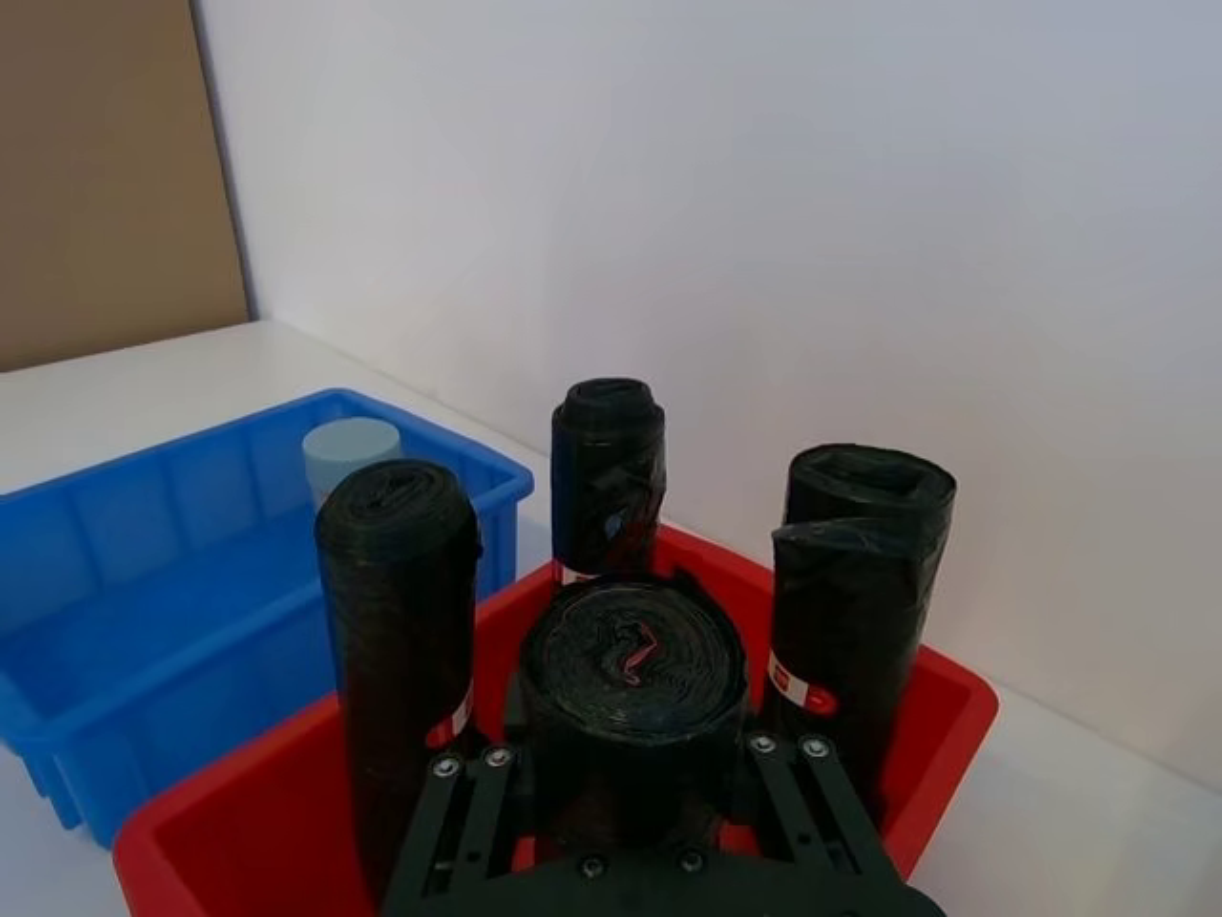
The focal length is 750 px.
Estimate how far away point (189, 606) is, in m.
0.396
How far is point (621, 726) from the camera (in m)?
0.125
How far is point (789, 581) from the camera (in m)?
0.223
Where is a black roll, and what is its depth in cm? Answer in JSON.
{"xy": [396, 530], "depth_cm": 18.5}
